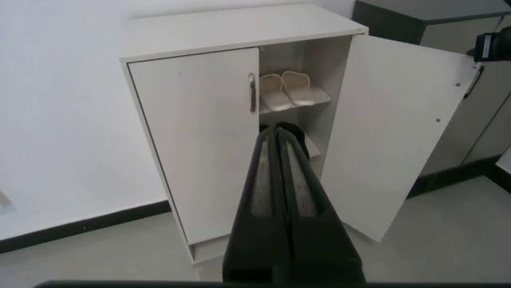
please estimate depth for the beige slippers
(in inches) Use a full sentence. The range from the camera to the beige slippers is 29.8 inches.
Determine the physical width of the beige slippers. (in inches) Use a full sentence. To fit around the beige slippers, the fingers should spread 3.0 inches.
